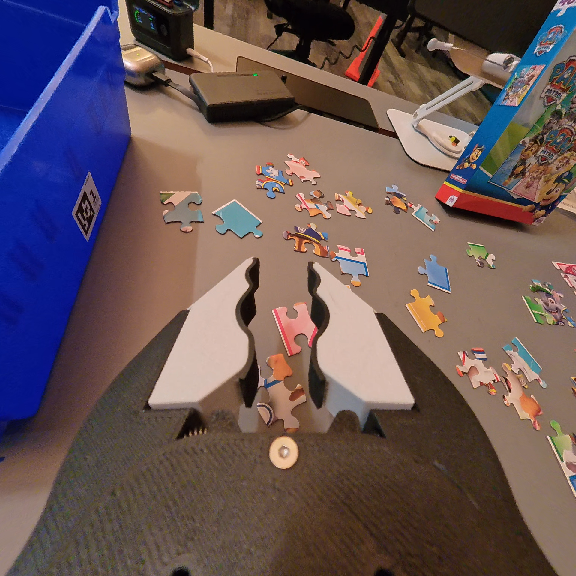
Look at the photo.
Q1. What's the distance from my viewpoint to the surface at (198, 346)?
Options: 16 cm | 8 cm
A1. 8 cm

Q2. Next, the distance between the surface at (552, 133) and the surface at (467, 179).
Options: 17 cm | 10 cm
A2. 10 cm

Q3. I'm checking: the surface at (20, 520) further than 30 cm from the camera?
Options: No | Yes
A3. No

